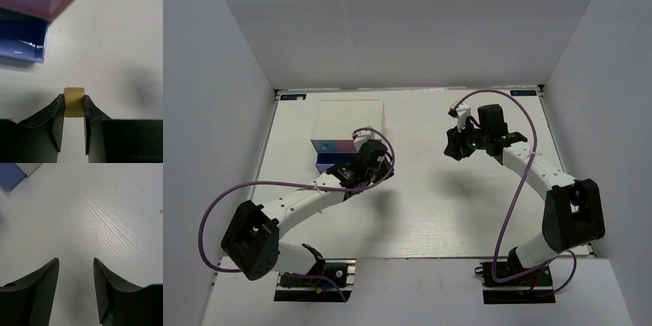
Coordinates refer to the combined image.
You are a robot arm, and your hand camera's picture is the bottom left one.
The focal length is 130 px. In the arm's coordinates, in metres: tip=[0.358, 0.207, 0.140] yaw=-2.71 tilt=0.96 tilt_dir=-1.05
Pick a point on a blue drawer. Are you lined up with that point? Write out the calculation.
Blue drawer: pixel (1, 173)
Where the gripper would land, going straight down: (85, 258)
Error right in the picture ≈ -0.157 m
Error up in the picture ≈ 0.161 m
Picture right, in the arm's axes = (cos(yaw), sin(yaw)) = (cos(-2.71), sin(-2.71)) = (-0.908, -0.418)
Picture up, in the arm's axes = (-sin(yaw), cos(yaw)) = (0.418, -0.908)
Move = error right * picture right + error up * picture up = -0.157 * (-0.908, -0.418) + 0.161 * (0.418, -0.908) = (0.210, -0.081) m
Target = tip + move = (0.358, 0.207) + (0.210, -0.081) = (0.568, 0.126) m
Length of the move = sqrt(0.210^2 + (-0.081)^2) = 0.225 m
Lined up (within 0.02 m)? 0.225 >= 0.02, so no
